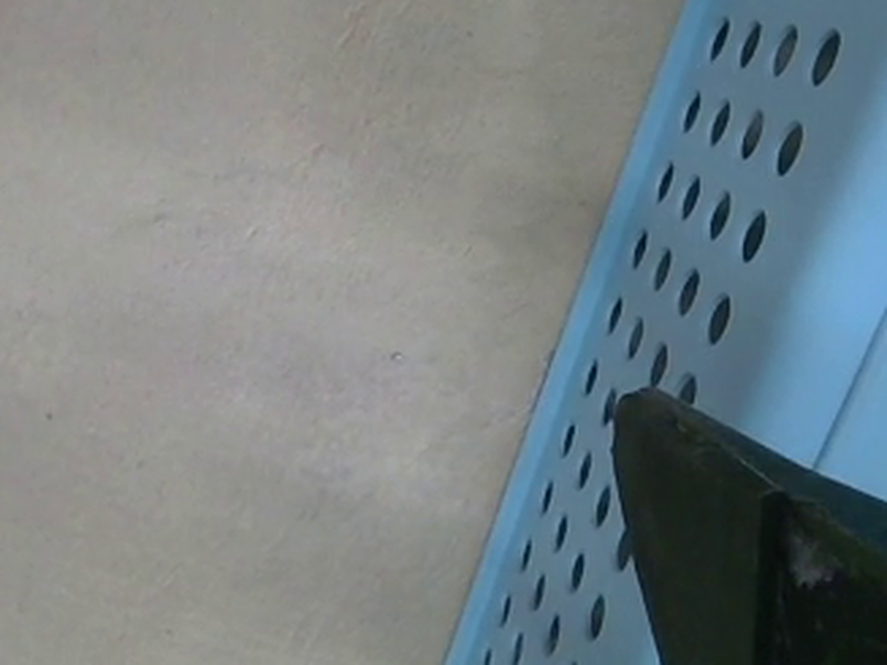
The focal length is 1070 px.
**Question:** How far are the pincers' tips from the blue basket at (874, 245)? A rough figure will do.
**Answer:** Approx. 9 cm.

